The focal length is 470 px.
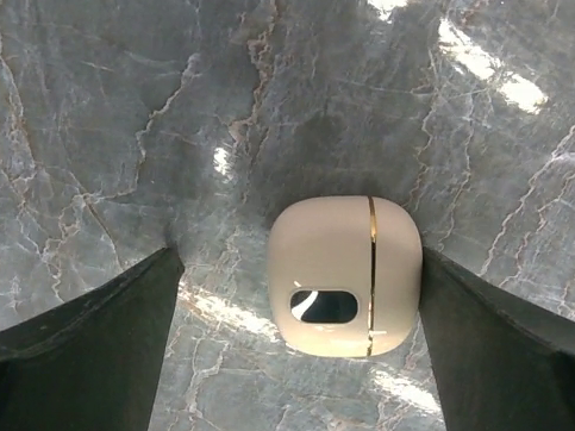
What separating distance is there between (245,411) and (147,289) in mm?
98

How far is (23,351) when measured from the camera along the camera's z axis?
7.5 centimetres

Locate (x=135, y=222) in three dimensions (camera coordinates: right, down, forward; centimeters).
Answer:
(-4.8, 0.2, 14.7)

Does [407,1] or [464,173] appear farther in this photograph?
[464,173]

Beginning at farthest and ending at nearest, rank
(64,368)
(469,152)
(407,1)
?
(469,152) → (407,1) → (64,368)

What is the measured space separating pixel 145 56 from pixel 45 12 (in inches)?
1.03

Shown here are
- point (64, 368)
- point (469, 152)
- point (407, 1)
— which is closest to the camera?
point (64, 368)

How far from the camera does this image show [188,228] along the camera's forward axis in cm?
14.8

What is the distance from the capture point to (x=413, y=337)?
0.170 metres

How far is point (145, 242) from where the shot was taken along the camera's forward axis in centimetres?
15.1

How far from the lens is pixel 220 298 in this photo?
0.533 ft

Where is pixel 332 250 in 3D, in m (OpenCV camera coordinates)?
(0.012, 0.009, 0.126)

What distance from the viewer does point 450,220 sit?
0.144 m

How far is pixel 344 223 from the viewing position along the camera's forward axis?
127 mm

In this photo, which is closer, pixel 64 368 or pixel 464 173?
pixel 64 368

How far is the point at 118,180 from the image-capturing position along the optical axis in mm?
140

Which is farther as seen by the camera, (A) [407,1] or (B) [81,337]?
(A) [407,1]

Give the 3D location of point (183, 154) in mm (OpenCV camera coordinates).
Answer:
(-30, -18, 135)

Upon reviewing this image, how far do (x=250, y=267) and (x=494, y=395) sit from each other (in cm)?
8.7

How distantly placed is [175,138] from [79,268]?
0.060 meters

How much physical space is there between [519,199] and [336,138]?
60 mm

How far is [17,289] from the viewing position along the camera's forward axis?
16.3cm

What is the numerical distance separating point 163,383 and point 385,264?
0.109 meters
